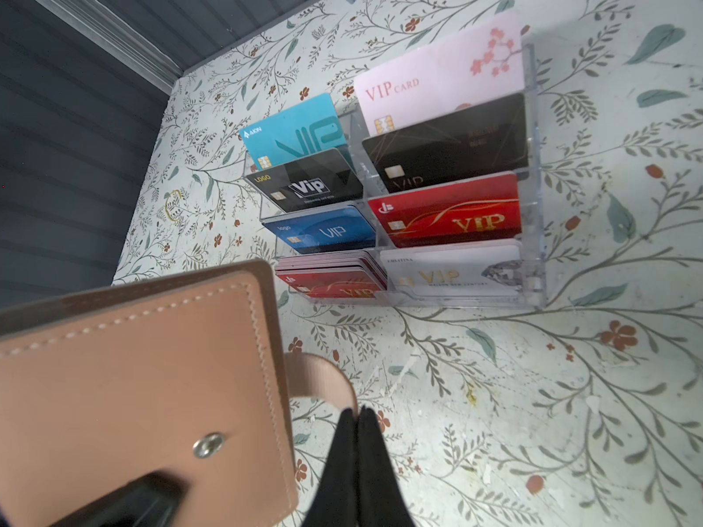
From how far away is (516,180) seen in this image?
149mm

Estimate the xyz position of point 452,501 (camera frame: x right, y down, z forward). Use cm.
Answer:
(6.5, 14.4, 19.3)

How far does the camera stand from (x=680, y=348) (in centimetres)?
15.3

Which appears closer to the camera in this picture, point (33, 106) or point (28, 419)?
point (28, 419)

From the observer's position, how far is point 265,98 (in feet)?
1.39

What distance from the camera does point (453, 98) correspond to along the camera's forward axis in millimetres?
155

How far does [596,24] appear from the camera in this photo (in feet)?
0.69

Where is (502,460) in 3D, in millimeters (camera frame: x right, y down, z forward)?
(94, 114, 183)

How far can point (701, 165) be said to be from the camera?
164 millimetres

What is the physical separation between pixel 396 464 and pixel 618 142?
0.26 m

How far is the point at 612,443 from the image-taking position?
15.9 cm

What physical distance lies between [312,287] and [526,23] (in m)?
0.28

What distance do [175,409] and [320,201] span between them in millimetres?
176

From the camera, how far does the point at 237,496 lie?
0.11 m

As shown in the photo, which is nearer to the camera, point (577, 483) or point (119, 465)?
point (119, 465)

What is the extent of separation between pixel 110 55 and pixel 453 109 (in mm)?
735

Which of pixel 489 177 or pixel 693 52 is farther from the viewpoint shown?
pixel 693 52

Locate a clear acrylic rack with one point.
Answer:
[535, 255]
